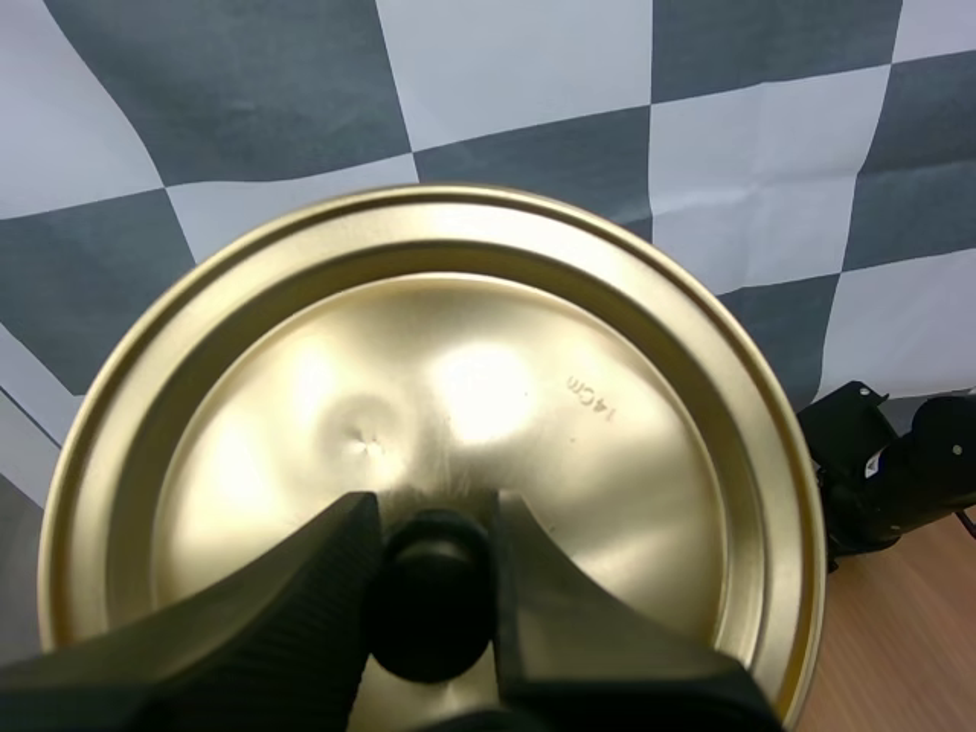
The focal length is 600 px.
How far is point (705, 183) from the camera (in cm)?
42.3
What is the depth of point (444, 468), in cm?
14.5
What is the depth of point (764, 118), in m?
0.398
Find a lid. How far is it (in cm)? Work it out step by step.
Pixel: (421, 346)
Edges: (86, 399), (809, 474)
Size in pixels = √((809 − 86)² + (474 − 399)²) = 727 px
Actual size ≈ 17.2 cm
Depth = focal length × actual size ÷ size in pixels = 600 × 17.2 ÷ 727 = 14.2 cm
